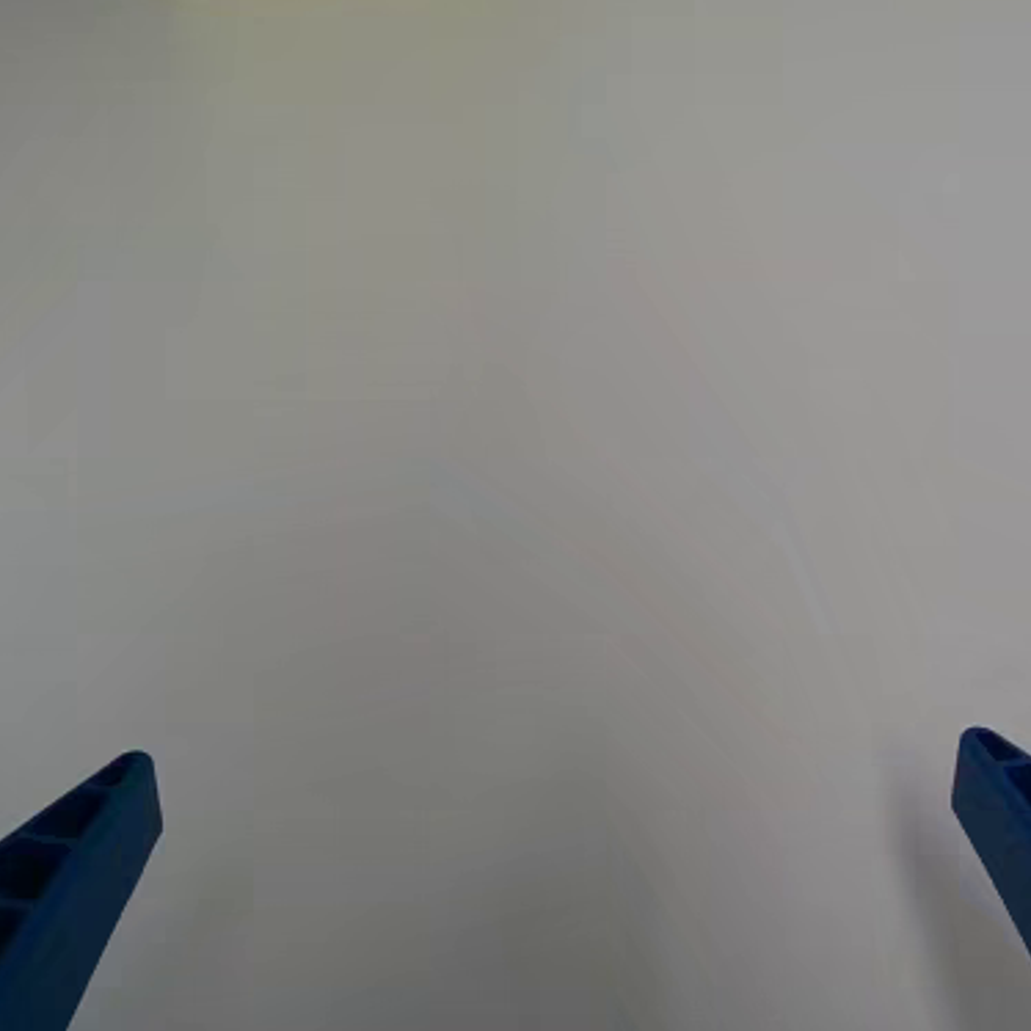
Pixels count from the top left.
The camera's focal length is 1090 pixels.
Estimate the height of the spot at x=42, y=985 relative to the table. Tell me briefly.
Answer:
Measured up from the table, the spot at x=42, y=985 is at 6.1 centimeters.
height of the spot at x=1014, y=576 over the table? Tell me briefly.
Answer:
Measured up from the table, the spot at x=1014, y=576 is at 0.0 centimeters.
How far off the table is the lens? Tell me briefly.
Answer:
The camera is 16.9 centimeters above the table.
